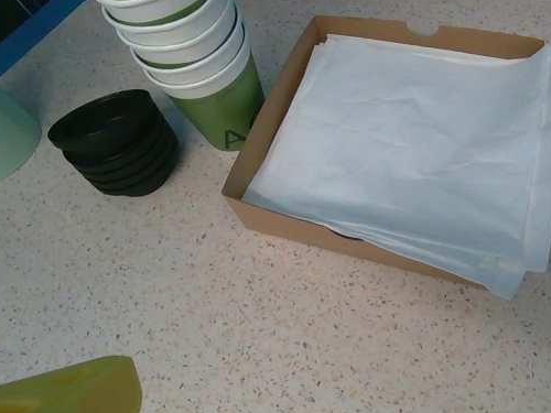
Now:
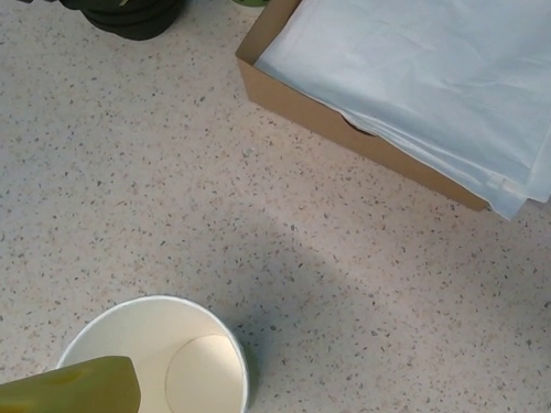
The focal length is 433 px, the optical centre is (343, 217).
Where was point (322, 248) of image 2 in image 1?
[337, 361]
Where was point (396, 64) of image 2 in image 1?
[372, 166]
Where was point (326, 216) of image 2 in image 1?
[336, 326]
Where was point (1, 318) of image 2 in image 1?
out of view
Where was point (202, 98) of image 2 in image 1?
[203, 235]
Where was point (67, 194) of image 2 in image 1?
[90, 353]
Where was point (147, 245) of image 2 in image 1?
[166, 390]
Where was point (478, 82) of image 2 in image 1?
[454, 165]
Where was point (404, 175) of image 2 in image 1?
[406, 269]
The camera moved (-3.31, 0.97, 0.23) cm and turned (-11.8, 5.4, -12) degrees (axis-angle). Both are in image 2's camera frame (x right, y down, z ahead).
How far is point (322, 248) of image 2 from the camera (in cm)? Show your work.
Match in image 1: (337, 361)
Lens distortion: small
Without the rotation = (337, 361) rotated by (11.8, -5.4, 12) degrees = (278, 260)
Disparity in x = 278 - 322 = -44 px
Pixels from centre = 278 - 343 = -65 px
Depth = (focal length * move right - pixels from centre * move ahead) / disparity = (433 * (-3.31) - (-65) * 0.23) / (-44) = (-1433.23 - (-14.95)) / (-44) = -1418.28 / (-44) = 32.2 cm
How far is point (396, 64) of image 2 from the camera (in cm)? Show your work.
Match in image 1: (372, 166)
Lens distortion: small
Without the rotation = (372, 166) rotated by (11.8, -5.4, 12) degrees = (352, 76)
Disparity in x = 352 - 396 = -44 px
Pixels from centre = 352 - 343 = 9 px
Depth = (focal length * move right - pixels from centre * move ahead) / disparity = (433 * (-3.31) - 9 * 0.23) / (-44) = (-1433.23 - 2.07) / (-44) = -1435.3 / (-44) = 32.6 cm
